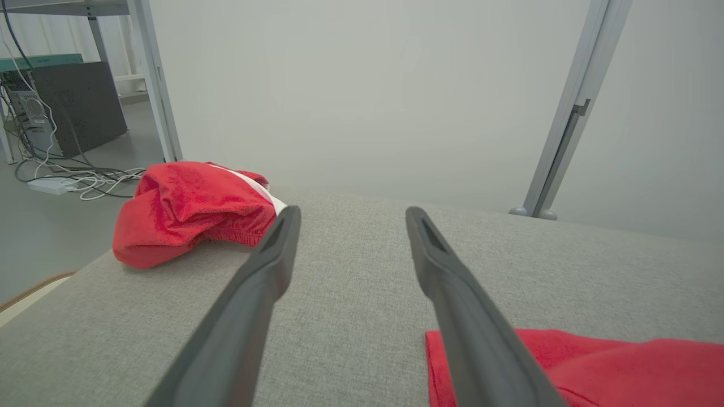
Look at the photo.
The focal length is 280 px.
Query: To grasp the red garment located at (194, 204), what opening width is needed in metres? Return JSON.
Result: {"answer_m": 0.08}
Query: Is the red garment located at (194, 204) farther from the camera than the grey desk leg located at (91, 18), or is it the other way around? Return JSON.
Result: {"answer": "grey desk leg"}
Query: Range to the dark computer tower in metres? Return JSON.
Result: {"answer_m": 1.30}
